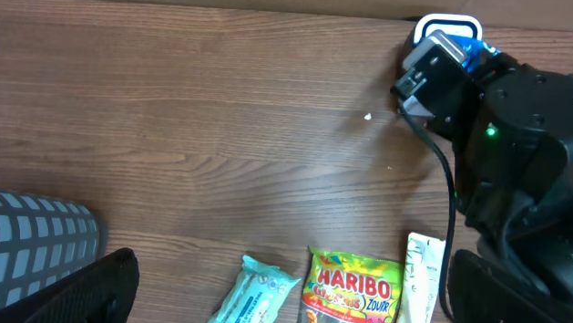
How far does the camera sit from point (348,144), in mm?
approx. 457 millimeters
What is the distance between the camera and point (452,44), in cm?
approx. 28.8 centimeters
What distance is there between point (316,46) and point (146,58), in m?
approx. 0.282 meters
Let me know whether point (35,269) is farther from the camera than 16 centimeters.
yes
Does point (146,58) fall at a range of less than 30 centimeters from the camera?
no
